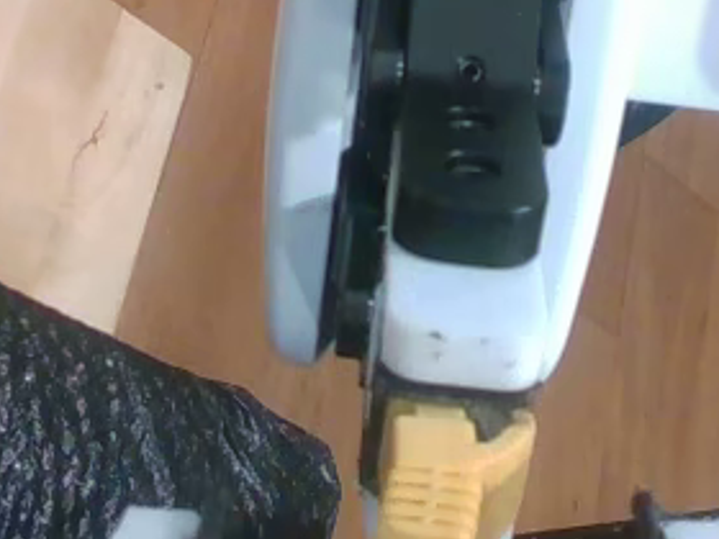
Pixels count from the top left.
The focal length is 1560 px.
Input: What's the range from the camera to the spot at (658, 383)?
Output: 2.56 meters.
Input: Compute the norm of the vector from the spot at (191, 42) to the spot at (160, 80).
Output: 1.28 meters.
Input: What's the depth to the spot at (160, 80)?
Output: 0.75 meters.
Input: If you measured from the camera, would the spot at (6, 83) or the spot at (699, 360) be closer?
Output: The spot at (6, 83).
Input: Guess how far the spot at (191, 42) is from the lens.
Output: 2.01 meters.
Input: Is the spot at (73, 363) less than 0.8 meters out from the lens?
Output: Yes.
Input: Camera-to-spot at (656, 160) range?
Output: 2.69 meters.
